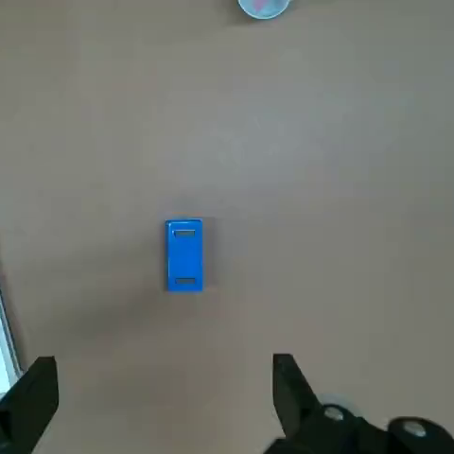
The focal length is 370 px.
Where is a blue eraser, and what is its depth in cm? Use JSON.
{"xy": [183, 232], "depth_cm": 53.8}
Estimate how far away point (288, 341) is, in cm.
58.7
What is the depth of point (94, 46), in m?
0.544
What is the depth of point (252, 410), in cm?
60.1
